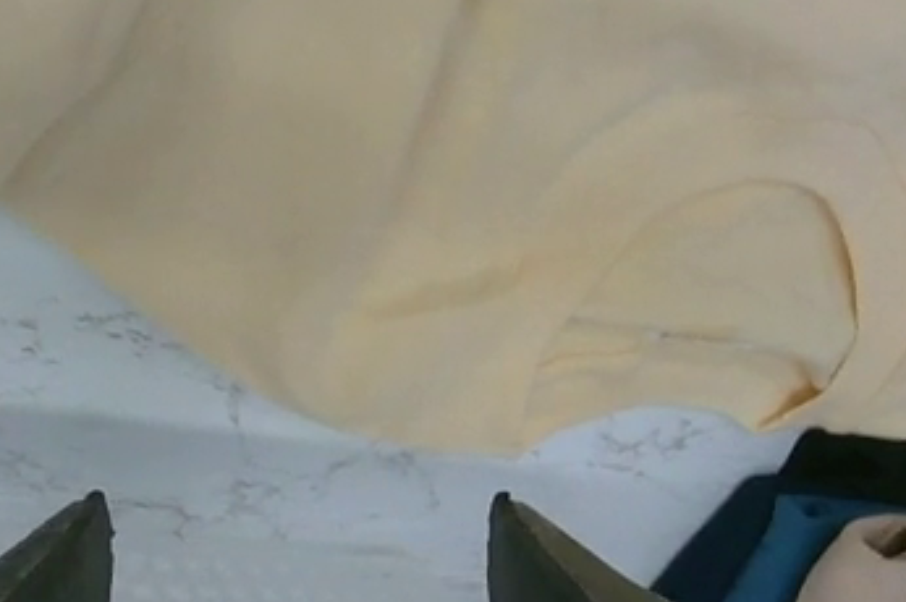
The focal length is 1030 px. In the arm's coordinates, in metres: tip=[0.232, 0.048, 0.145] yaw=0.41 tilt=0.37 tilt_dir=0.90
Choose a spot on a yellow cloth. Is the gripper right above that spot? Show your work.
Yellow cloth: pixel (504, 106)
Going straight down, the gripper lands at: (113, 144)
Offset right in the picture ≈ 0.105 m
Offset up in the picture ≈ -0.005 m, ignoring height (the point only appears above the landing spot because of the viewpoint)
Picture right, in the arm's axes = (cos(yaw), sin(yaw)) = (cos(0.41), sin(0.41)) = (0.917, 0.399)
Picture up, in the arm's axes = (-sin(yaw), cos(yaw)) = (-0.399, 0.917)
Move = offset right × picture right + offset up × picture up = 0.105 × (0.917, 0.399) + (-0.005) × (-0.399, 0.917) = (0.098, 0.037) m
Target = tip + move = (0.232, 0.048) + (0.098, 0.037) = (0.330, 0.085) m
Length of the move = √(0.098² + 0.037²) = 0.105 m
Lined up (within 0.02 m)? 0.105 ≥ 0.02, so no
